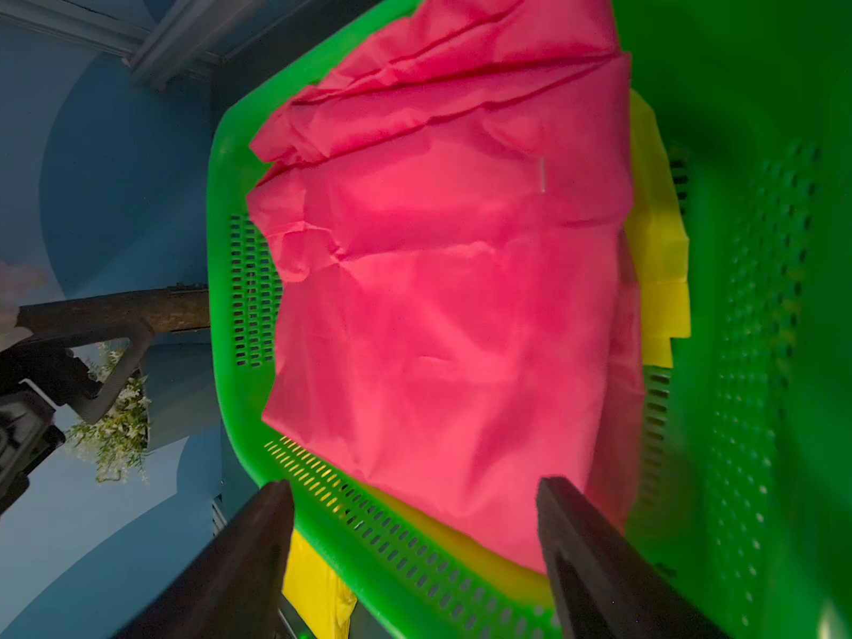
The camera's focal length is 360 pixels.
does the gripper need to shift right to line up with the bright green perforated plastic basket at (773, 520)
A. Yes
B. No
A.
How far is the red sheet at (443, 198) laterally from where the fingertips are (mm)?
right 15 mm
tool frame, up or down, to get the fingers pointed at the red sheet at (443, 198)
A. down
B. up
B.
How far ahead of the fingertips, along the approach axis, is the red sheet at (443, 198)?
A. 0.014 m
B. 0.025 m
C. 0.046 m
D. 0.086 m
D.
